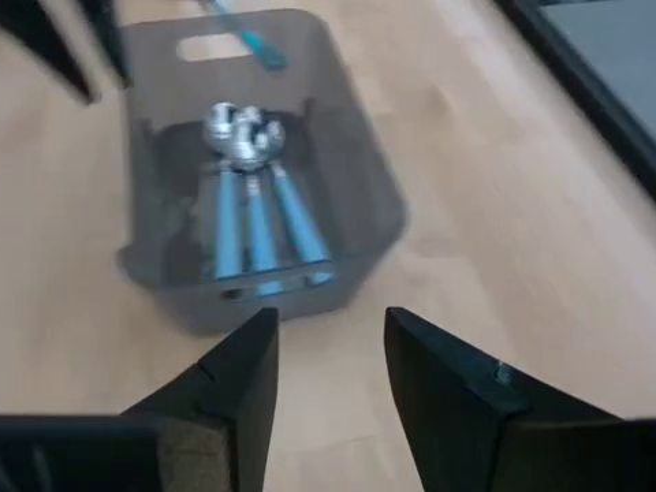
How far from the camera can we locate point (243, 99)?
0.34 metres

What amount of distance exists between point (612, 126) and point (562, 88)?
63 millimetres

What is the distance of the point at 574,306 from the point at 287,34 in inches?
10.32

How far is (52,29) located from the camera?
19.3 cm

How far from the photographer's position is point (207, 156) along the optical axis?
1.072 ft

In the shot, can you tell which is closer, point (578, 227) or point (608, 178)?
point (578, 227)

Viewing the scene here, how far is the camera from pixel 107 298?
0.858 ft

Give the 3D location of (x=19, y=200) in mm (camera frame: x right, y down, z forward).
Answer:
(-214, -32, 288)

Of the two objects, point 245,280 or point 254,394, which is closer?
point 254,394

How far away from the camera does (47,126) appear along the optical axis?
1.067 ft

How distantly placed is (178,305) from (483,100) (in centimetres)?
31.5

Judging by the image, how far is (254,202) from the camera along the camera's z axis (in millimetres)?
302

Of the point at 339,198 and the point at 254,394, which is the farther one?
the point at 339,198

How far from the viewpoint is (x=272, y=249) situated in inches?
11.02

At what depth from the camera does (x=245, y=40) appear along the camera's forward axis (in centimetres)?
30.0

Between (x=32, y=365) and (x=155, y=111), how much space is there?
7.54 inches

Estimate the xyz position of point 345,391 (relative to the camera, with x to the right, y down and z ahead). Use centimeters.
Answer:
(0.9, 8.2, 25.2)
